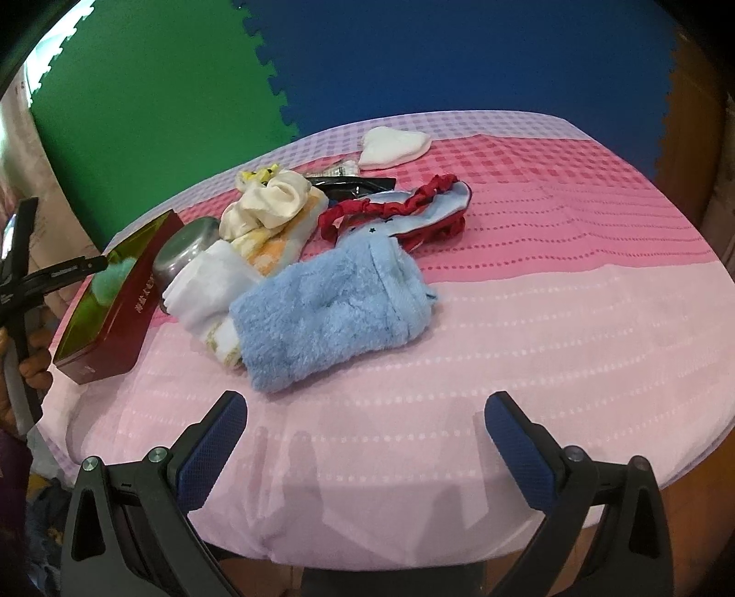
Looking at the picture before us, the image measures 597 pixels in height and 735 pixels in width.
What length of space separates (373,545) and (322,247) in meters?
0.222

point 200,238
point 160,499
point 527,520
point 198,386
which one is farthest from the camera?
point 200,238

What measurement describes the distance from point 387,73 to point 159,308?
52.5 centimetres

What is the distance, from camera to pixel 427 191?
7.95 inches

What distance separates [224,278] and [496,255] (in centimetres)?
18.8

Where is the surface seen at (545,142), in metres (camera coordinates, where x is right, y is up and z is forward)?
(0.271, 0.253, 0.305)

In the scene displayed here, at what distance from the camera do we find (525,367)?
132 mm

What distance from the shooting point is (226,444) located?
8.7 cm

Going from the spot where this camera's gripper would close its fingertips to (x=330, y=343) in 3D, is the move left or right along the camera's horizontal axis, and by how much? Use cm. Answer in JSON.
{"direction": "left", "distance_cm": 2.0}

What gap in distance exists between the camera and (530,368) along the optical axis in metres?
0.131

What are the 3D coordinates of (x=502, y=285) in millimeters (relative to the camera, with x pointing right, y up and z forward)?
(89, 16, 169)

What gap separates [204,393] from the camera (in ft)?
0.571

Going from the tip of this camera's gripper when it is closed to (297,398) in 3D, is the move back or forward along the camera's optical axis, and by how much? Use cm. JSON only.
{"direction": "forward", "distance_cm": 2.7}

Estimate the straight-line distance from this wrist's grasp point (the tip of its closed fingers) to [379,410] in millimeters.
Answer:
20

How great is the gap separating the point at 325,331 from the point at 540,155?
355 millimetres

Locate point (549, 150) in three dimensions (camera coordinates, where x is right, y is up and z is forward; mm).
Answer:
(257, 223, 286)

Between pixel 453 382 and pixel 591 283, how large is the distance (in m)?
0.124

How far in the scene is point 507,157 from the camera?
28.0 cm

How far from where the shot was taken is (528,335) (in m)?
0.143

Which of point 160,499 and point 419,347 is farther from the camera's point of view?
point 419,347

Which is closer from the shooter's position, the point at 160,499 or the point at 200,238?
the point at 160,499

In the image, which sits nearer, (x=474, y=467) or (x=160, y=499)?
(x=160, y=499)

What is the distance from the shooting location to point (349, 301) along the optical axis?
0.509ft

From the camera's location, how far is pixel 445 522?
0.315 feet

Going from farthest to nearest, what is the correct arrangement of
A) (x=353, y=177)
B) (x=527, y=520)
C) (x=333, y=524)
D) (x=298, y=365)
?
(x=353, y=177) → (x=298, y=365) → (x=333, y=524) → (x=527, y=520)

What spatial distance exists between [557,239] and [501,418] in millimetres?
166

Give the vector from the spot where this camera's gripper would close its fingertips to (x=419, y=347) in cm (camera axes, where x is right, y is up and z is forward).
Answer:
(3.0, 1.6, 2.9)
